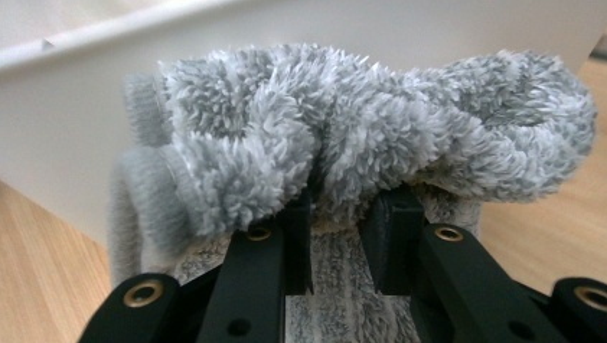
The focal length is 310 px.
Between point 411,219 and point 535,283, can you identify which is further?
point 535,283

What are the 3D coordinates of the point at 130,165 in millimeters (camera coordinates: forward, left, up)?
(71, 39, 1)

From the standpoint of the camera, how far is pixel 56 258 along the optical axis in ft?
0.69

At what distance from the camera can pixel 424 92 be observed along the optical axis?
8.3 centimetres

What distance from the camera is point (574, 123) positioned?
0.09 m

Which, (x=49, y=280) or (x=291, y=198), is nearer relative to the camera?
(x=291, y=198)

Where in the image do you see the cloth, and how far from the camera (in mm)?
(345, 143), 77 mm

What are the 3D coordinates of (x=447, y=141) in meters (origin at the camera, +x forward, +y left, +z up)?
(0.077, -0.035, 0.007)

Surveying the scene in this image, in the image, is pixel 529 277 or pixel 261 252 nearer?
pixel 261 252

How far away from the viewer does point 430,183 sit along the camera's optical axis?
3.57 inches

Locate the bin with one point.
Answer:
(287,26)

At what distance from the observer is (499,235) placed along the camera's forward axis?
17.6cm

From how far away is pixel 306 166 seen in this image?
75 millimetres

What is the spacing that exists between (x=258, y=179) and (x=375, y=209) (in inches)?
1.23

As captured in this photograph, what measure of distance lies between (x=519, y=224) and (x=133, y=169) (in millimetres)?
198

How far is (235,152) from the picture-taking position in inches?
2.83

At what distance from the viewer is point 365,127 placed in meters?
0.07

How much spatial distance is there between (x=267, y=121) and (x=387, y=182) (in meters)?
0.03

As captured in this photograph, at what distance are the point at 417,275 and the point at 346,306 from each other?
0.102ft
